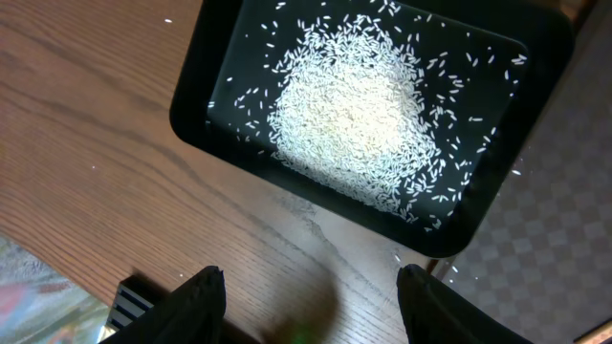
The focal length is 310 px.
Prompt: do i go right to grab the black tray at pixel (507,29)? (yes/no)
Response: Yes.

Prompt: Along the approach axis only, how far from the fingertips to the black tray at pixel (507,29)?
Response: 7.3 in.

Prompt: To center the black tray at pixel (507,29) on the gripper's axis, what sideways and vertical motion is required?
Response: Right: 5.9 in, then up: 2.7 in.

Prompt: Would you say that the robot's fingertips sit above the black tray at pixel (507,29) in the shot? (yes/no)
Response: No.

